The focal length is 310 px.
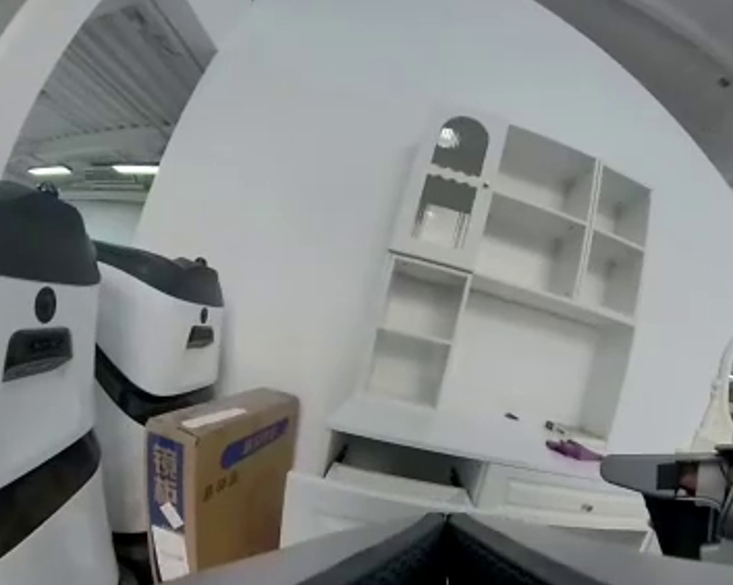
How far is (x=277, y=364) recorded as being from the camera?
1277mm

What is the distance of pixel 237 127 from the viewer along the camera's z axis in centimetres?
151.2

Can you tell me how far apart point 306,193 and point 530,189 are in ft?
3.20

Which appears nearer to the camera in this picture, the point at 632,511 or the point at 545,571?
the point at 545,571

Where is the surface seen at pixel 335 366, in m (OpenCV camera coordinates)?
(-0.130, 0.289, 1.243)

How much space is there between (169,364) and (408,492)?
0.76m

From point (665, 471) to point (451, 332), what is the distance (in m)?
0.94

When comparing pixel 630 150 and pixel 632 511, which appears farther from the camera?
pixel 630 150

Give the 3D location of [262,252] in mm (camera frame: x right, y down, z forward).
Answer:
(-438, -177, 1369)

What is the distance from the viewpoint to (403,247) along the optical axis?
3.469ft

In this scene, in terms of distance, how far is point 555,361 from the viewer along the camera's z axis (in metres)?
1.15

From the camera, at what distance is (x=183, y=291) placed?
3.047 ft

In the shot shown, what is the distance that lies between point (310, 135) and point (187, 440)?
1.31m

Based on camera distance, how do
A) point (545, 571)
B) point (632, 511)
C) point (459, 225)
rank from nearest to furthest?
point (545, 571), point (632, 511), point (459, 225)

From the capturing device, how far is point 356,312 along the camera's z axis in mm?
1268

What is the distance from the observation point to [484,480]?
0.59 meters

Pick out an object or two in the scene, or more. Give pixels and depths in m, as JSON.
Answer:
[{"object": "drawer", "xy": [383, 496], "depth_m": 0.395}]

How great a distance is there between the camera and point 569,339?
1160mm
